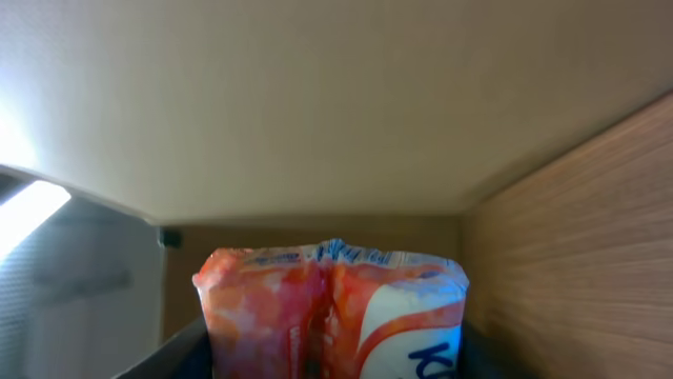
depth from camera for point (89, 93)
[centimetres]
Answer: 28.4 cm
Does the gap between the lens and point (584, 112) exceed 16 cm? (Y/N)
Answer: Y
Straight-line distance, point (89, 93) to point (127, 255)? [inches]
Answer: 58.5 in
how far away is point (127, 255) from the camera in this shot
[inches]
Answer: 60.1 in
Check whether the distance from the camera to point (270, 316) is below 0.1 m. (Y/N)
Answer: Y
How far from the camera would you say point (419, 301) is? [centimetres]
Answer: 6.6 cm
